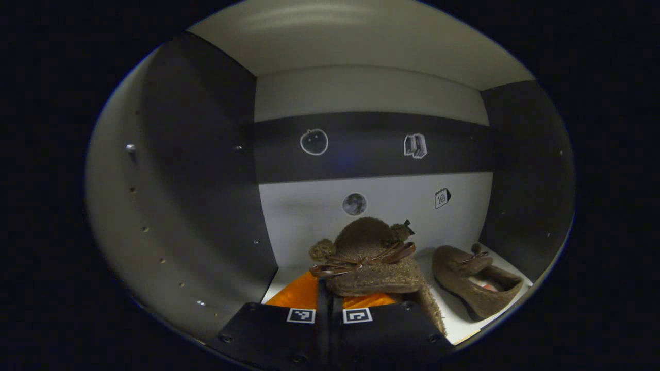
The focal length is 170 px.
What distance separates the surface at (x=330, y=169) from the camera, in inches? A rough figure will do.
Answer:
I'd say 10 in.
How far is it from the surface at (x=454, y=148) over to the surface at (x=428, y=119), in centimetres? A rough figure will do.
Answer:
Best guess: 8 cm.
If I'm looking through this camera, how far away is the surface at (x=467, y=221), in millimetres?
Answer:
Around 253 mm.
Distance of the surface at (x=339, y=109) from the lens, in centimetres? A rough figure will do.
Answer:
Roughly 23 cm.
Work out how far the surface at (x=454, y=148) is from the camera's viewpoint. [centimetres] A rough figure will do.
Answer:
I'd estimate 23 cm.
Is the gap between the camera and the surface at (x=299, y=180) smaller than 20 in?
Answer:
Yes.
